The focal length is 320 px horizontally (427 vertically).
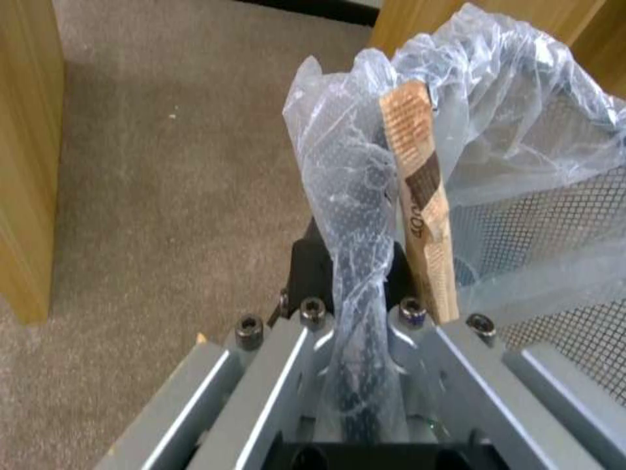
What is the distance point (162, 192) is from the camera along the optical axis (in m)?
0.514

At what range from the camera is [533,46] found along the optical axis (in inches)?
5.25

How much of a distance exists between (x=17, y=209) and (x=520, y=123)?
1.406 feet

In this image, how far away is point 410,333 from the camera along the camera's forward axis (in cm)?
9.4

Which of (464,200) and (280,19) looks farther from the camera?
(280,19)

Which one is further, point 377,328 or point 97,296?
point 97,296

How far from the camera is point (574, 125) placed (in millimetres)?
152

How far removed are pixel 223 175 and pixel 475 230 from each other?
469mm

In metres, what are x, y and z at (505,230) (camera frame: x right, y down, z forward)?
(0.115, -0.004, 0.189)

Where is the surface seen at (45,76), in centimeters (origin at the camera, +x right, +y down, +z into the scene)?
(-38.0, -17.3, 44.6)

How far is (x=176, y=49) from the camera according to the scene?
0.687m

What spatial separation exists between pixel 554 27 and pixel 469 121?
466 mm

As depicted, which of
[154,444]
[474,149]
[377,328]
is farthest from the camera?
[474,149]

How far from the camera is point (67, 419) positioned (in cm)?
34.3

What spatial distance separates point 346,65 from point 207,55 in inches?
15.65

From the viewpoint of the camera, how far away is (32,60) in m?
0.394

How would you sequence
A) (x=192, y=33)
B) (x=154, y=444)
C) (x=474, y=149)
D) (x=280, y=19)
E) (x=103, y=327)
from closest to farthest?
(x=154, y=444)
(x=474, y=149)
(x=103, y=327)
(x=192, y=33)
(x=280, y=19)

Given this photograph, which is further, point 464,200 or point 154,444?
point 464,200

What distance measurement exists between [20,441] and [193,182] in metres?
0.332

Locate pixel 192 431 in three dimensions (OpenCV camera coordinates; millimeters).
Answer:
(-26, 32, 69)

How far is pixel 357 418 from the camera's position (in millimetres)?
91

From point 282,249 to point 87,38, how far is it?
49.9cm

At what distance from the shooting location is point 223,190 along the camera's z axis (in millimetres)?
558
